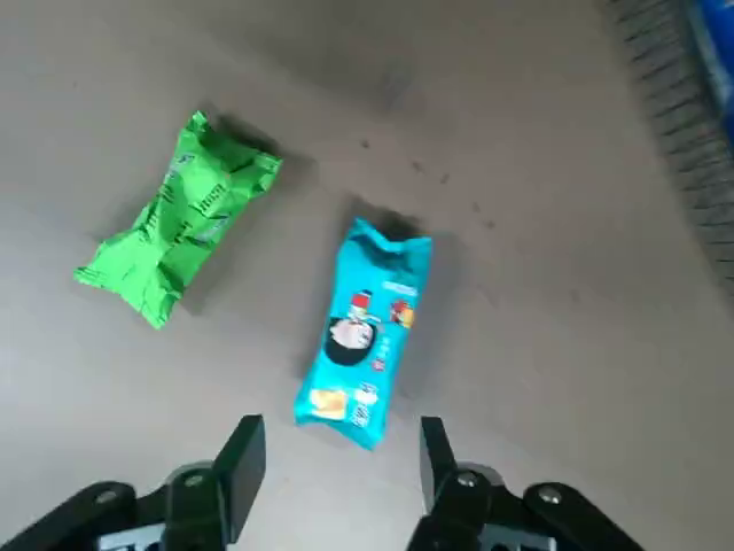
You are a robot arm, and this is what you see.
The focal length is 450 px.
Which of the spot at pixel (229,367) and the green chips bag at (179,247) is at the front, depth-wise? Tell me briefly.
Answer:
Looks like the green chips bag at (179,247).
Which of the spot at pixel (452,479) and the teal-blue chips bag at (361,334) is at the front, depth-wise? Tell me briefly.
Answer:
Looks like the spot at pixel (452,479).
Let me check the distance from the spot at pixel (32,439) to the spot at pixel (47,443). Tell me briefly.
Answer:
Roughly 0.009m.
